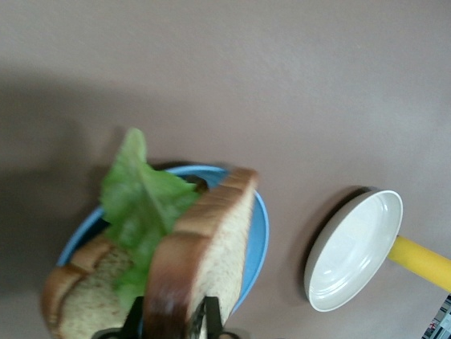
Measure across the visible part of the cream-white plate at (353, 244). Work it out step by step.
Physical size ≈ 19.0 cm
Opposite edges: (312, 306), (389, 190)
Size in the image = sqrt((389 - 312)^2 + (306 - 190)^2) = 139 px
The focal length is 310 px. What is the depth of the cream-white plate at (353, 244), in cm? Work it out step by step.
Distance = focal length * physical size / size in the image = 310 * 19.0 / 139 = 42.4 cm
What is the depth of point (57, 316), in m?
0.186
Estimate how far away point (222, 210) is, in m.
0.154
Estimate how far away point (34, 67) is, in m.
0.170
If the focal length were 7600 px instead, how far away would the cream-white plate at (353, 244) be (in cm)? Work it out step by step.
Distance = focal length * physical size / size in the image = 7600 * 19.0 / 139 = 1038.8 cm
